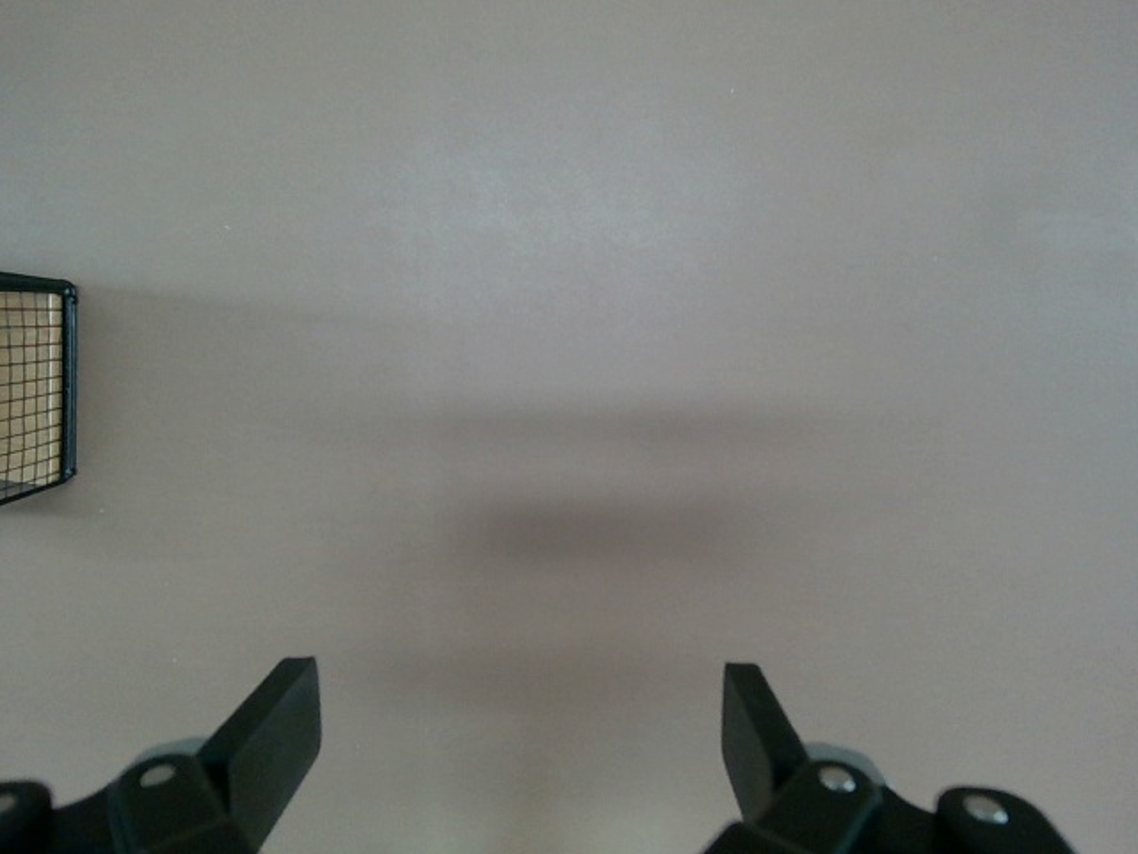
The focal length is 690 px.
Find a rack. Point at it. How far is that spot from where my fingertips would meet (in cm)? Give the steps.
Where the fingertips would meet: at (528, 680), depth: about 16.4 cm
Rack: at (36, 381), depth: about 50.9 cm
Forward = object depth - fingertip depth = 50.9 - 16.4 = 34.5 cm
Right of the fingertips: about -39.0 cm
Down from the fingertips: about -9.6 cm
Total distance = sqrt(forward^2 + right^2 + down^2) = sqrt(34.5^2 + (-39.0)^2 + (-9.6)^2) = 52.9 cm
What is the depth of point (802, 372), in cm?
54.0
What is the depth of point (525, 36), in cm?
49.5
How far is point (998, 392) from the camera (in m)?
0.544
